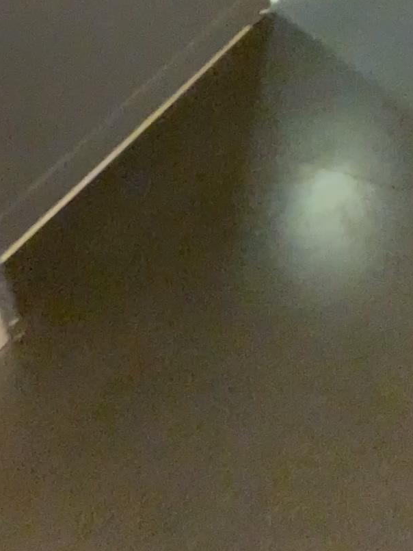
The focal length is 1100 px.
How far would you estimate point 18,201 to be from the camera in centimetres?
173

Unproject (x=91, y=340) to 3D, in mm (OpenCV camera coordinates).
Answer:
(-170, 93, 1662)

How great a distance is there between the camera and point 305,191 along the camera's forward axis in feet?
5.96

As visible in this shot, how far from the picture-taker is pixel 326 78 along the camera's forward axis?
2003mm

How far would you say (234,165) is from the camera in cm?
188

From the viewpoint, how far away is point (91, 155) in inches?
74.3

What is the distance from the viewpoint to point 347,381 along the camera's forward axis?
157 cm

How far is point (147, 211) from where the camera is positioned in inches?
72.0

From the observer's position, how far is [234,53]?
2.09m

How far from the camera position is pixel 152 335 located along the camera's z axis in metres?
1.66
